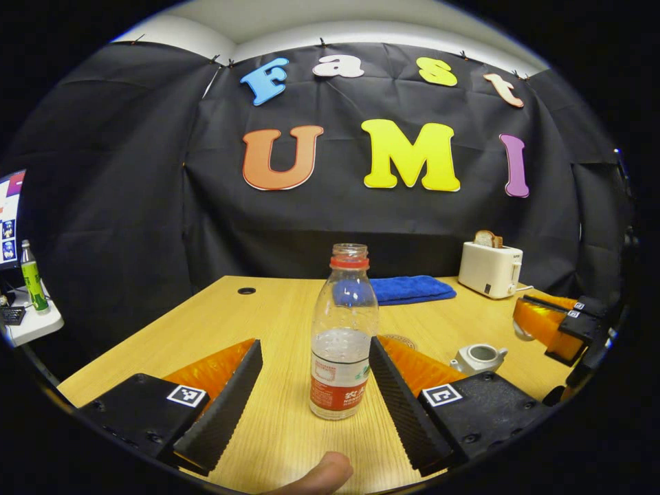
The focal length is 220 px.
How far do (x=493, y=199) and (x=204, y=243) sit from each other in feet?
3.48

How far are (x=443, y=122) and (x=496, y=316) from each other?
0.74 meters

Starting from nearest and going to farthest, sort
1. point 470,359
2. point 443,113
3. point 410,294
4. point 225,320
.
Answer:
1. point 470,359
2. point 225,320
3. point 410,294
4. point 443,113

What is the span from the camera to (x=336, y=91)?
2.078ft

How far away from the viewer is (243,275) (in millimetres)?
719

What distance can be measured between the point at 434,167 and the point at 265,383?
779 mm

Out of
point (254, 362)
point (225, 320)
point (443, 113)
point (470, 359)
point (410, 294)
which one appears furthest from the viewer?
point (443, 113)

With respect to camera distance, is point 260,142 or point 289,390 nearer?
point 289,390

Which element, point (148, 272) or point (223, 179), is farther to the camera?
point (223, 179)

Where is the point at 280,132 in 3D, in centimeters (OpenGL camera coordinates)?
(-17.2, 47.1, -66.8)

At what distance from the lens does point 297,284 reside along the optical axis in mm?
635

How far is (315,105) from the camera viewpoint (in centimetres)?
65.7

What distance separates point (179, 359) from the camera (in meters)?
0.23

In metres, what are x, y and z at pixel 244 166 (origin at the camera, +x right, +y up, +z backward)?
(-0.291, 0.320, -0.660)

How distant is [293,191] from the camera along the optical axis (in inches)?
26.42

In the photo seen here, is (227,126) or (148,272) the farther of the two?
(227,126)

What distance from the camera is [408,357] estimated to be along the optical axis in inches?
4.29

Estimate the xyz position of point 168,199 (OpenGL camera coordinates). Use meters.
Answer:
(-0.544, 0.188, -0.575)

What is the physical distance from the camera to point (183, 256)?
0.64 m

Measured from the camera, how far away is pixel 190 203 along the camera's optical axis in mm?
644

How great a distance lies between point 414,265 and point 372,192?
306 mm

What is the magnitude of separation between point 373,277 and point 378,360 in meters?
0.59

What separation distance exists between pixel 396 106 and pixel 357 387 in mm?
884
